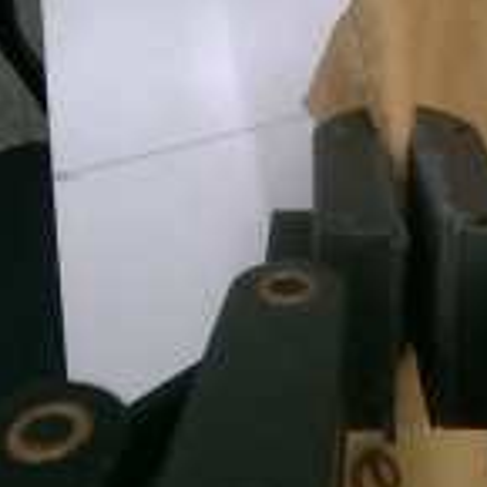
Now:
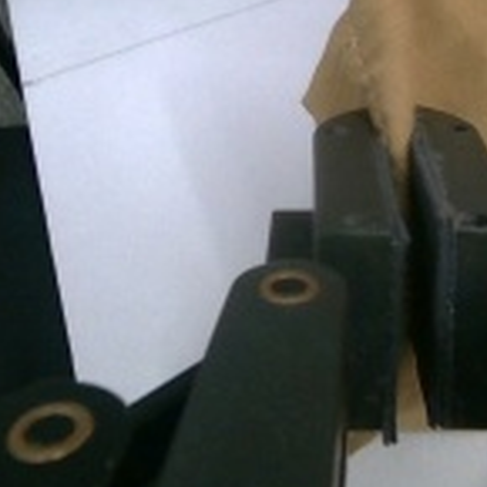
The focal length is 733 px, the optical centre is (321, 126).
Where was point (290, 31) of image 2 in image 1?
hidden
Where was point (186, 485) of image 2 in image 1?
on the gripper
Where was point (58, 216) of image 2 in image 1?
hidden
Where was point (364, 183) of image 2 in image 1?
on the gripper
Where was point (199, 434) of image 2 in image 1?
on the gripper
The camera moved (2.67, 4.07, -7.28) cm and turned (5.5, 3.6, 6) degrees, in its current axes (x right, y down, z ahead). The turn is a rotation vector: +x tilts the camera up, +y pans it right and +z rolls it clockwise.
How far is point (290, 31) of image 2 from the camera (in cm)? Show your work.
Match in image 1: hidden, so can't triangulate
Depth ≈ 22.3 cm
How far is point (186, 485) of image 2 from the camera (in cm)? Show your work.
Match in image 1: it moves with the camera, so can't triangulate
Depth ≈ 4.8 cm
